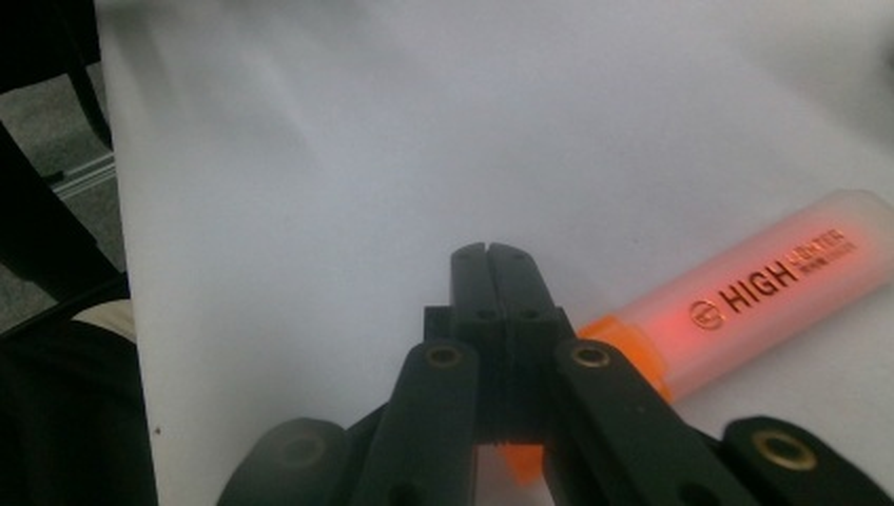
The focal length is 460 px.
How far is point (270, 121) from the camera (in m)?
0.177
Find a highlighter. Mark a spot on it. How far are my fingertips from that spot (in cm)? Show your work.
Where the fingertips would meet: at (482, 279), depth ≈ 11.2 cm
Highlighter: at (814, 262), depth ≈ 11.0 cm
Ahead = object depth - fingertip depth = 11.0 - 11.2 = -0.2 cm
Right of the fingertips ≈ 8.1 cm
Down from the fingertips ≈ -0.4 cm
Straight-line distance = √(ahead² + right² + down²) = √((-0.2)² + 8.1² + (-0.4)²) = 8.1 cm
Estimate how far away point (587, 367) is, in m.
0.067
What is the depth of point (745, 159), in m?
0.146
